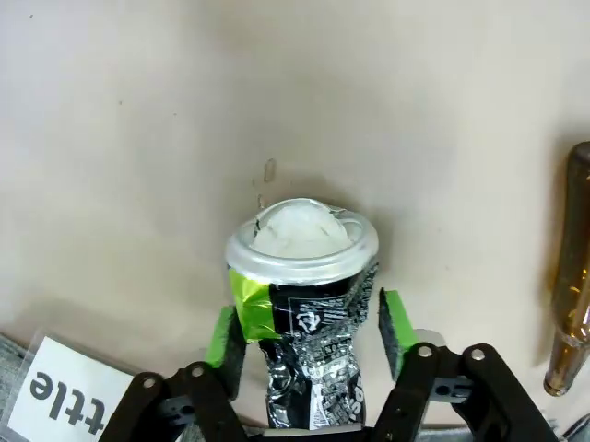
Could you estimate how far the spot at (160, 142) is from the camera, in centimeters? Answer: 13.1cm
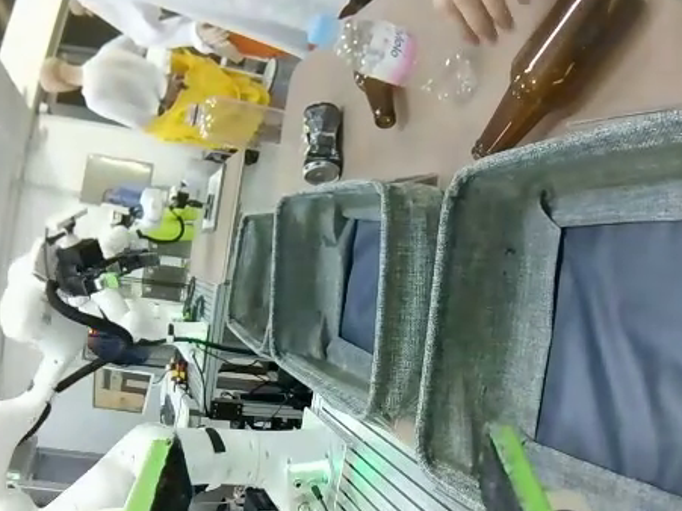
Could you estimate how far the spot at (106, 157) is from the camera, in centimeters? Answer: 523.8cm
